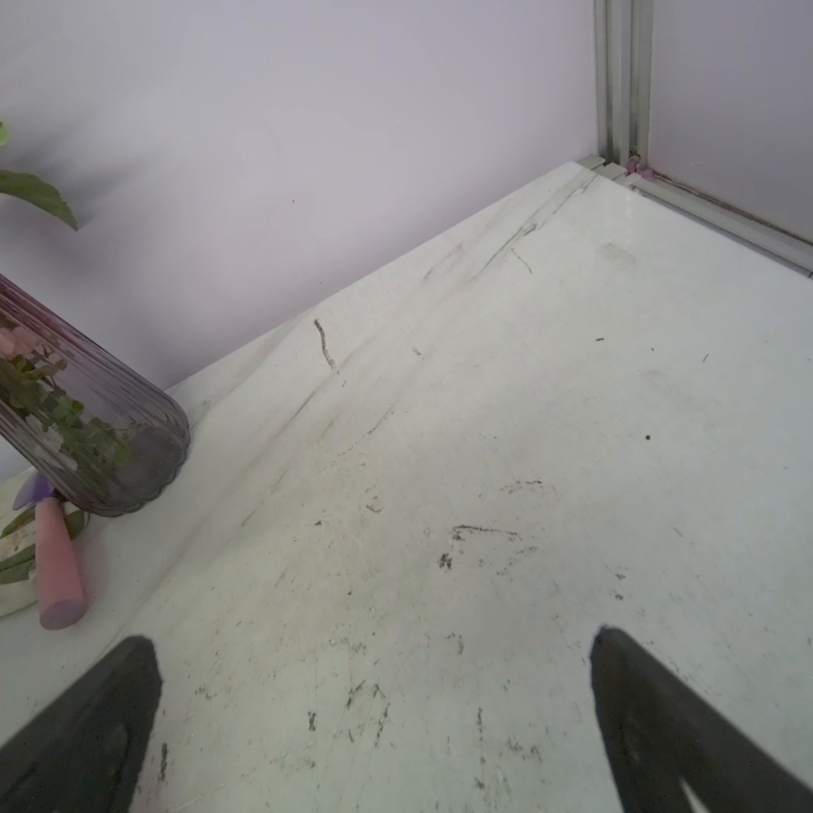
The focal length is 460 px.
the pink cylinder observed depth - 12.4 inches
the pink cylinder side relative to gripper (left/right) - left
